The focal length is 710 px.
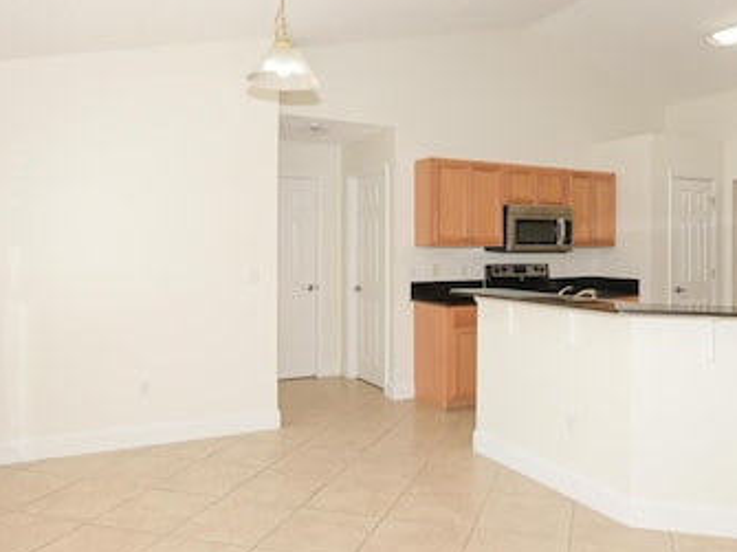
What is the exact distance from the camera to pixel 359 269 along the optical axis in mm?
6979

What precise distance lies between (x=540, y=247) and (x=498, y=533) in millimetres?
3523

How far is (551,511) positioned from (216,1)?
129 inches

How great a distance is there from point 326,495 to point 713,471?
1.95m

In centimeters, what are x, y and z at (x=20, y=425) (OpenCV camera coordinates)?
(-210, 91, 457)

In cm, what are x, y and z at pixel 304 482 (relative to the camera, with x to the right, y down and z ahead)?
(-34, 116, 406)

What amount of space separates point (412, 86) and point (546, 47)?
5.19ft

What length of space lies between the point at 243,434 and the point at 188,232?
1.46m

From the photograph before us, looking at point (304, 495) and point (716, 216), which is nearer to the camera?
point (304, 495)

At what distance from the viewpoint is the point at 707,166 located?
684 cm

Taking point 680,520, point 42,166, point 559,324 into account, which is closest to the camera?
point 680,520

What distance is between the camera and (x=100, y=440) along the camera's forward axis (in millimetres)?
4769

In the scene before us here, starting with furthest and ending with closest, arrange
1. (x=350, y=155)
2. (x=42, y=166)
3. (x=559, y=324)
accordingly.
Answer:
1. (x=350, y=155)
2. (x=42, y=166)
3. (x=559, y=324)

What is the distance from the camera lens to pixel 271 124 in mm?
5166

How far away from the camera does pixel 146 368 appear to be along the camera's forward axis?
4875 mm

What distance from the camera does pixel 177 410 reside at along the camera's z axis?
4.98 meters

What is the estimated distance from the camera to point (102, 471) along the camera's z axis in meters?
4.36

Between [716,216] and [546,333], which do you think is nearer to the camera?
[546,333]

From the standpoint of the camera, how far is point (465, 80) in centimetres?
630

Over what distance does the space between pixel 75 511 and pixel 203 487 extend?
25.0 inches

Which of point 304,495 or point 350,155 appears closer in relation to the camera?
point 304,495

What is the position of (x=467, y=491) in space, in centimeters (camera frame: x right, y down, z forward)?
(55, 117, 385)

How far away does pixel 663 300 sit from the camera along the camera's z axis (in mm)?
6793
